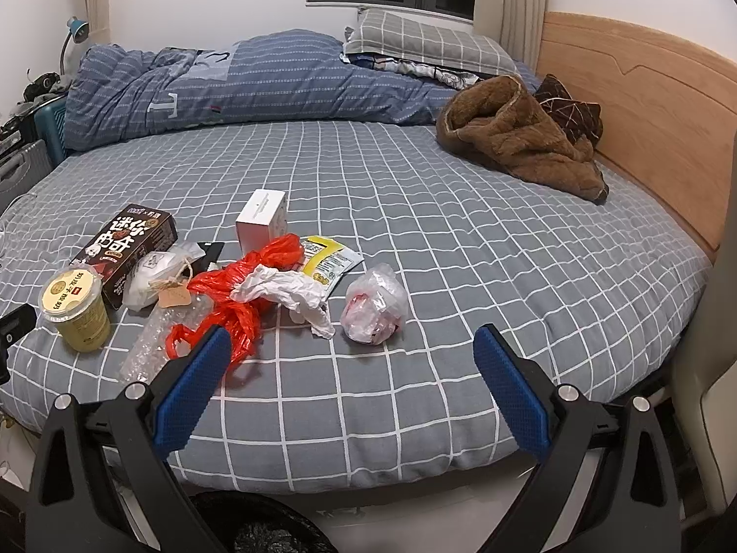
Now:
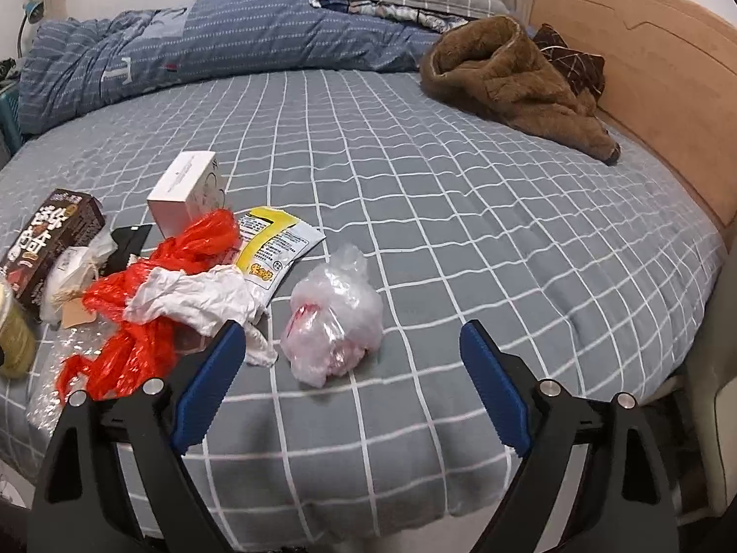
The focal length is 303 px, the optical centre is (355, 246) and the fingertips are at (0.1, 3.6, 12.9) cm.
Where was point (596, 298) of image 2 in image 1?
[567, 306]
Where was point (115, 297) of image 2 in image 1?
[218, 285]
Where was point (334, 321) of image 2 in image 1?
[379, 300]
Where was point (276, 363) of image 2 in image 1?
[333, 336]
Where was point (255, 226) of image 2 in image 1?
[313, 248]
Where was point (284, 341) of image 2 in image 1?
[343, 319]
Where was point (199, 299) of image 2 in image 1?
[290, 286]
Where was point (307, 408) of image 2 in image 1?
[355, 365]
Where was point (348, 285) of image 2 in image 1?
[387, 281]
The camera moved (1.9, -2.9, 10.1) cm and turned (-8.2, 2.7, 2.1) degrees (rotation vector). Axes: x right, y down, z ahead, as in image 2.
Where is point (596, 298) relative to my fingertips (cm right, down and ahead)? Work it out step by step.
In image 1: (567, 306)
Lens distortion: too large to triangulate
Estimated depth ≈ 21.8 cm
Right of the camera ≈ 23.0 cm
Down from the camera ≈ 5.0 cm
From the fingertips = (right, down, depth) − fingertips = (23.0, 5.0, 21.8) − (0.1, 3.6, 12.9) = (22.9, 1.4, 8.9) cm
Between the fingers? no
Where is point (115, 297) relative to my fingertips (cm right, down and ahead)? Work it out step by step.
In image 1: (218, 285)
Lens distortion: too large to triangulate
Estimated depth ≈ 14.5 cm
Right of the camera ≈ -15.2 cm
Down from the camera ≈ 3.3 cm
From the fingertips = (right, down, depth) − fingertips = (-15.2, 3.3, 14.5) − (0.1, 3.6, 12.9) = (-15.3, -0.3, 1.6) cm
Between the fingers? no
